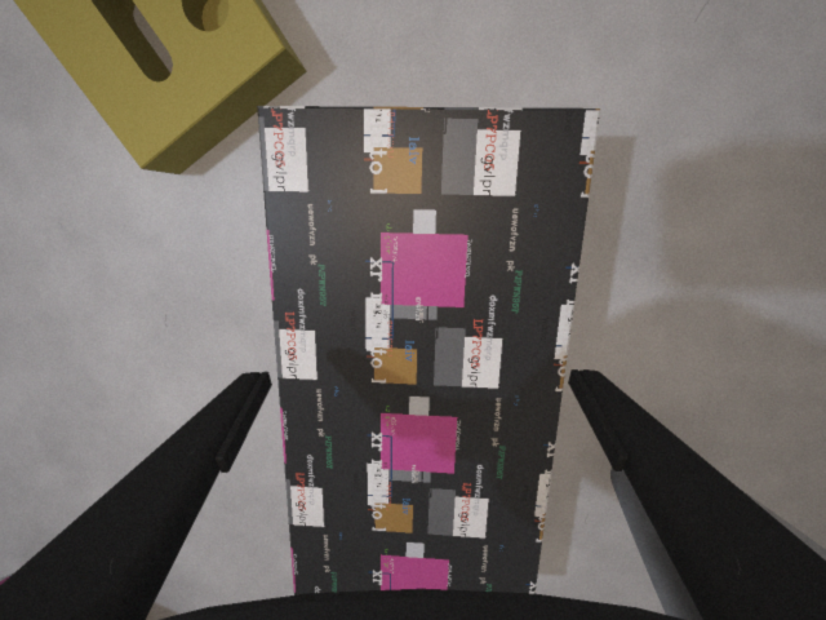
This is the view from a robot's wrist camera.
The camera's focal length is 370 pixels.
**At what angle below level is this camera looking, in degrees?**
75°

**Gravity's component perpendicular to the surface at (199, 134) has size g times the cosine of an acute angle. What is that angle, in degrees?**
90°

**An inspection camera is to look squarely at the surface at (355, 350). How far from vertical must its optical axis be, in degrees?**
0°

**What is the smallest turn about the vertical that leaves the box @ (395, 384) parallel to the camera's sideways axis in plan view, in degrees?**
89°

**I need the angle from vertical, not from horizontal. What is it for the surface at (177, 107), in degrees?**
90°

